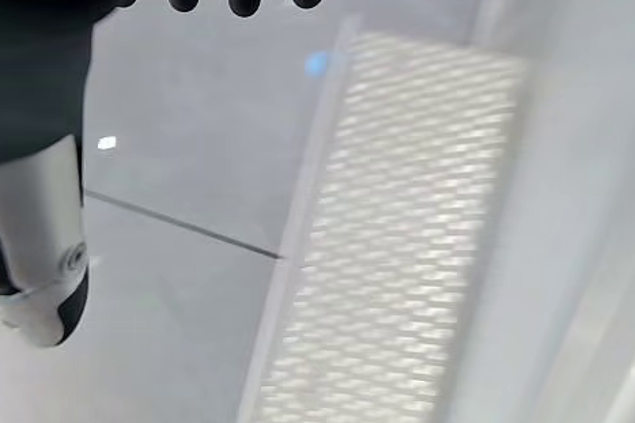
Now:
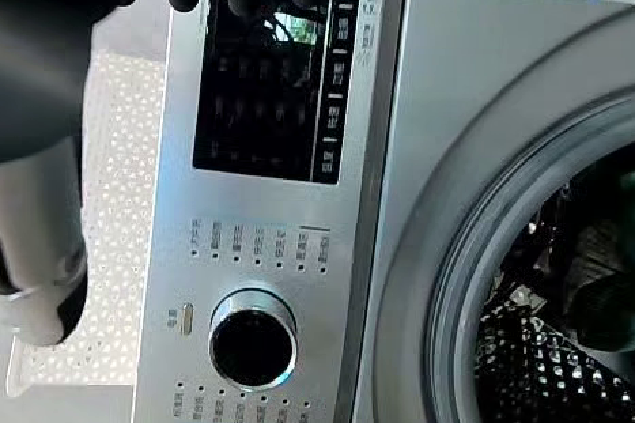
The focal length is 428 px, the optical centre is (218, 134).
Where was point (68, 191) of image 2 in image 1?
on the gripper
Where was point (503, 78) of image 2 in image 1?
out of view
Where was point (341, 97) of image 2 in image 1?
out of view
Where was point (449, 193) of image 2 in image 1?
out of view
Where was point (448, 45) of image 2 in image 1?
out of view
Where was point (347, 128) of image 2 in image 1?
out of view
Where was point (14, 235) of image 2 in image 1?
on the gripper
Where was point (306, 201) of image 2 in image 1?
out of view
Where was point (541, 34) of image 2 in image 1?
out of view
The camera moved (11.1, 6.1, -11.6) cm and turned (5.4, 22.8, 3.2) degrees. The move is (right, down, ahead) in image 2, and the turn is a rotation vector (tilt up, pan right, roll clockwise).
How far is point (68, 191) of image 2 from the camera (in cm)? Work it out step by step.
Same point in image 1: it moves with the camera, so can't triangulate
Estimated depth: about 7.5 cm
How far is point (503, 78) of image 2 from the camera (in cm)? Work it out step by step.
Same point in image 1: out of view, so can't triangulate
Estimated depth: about 27.2 cm
